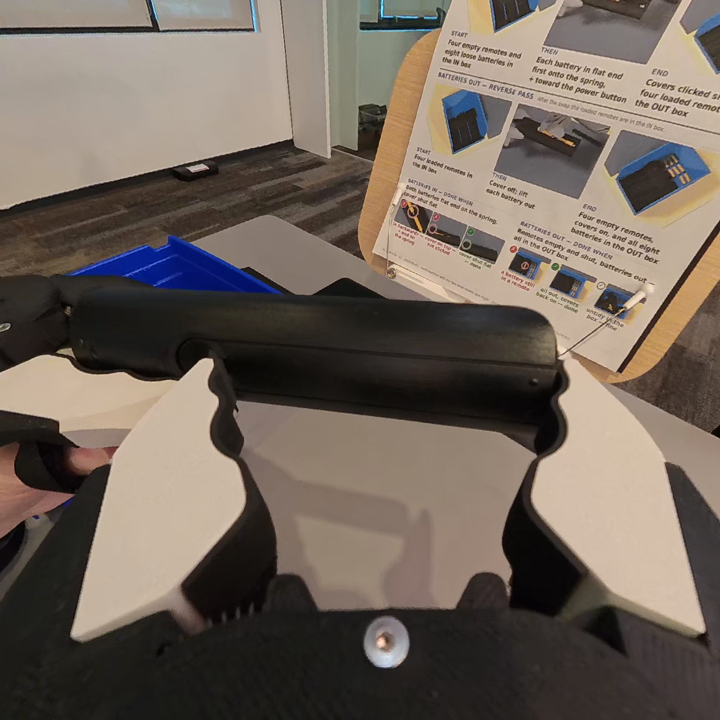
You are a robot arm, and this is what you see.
Looking at this photo, what's the depth of the remote at (330,340) (inches)?
4.9
In the actual world, the point at (573,597) is how far from the point at (51,171) (inches)?
122.0
What's the distance from my viewpoint to the point at (444,27) (inches)?
14.2
which is nearer, the point at (573,597) or the point at (347,487)
point at (573,597)
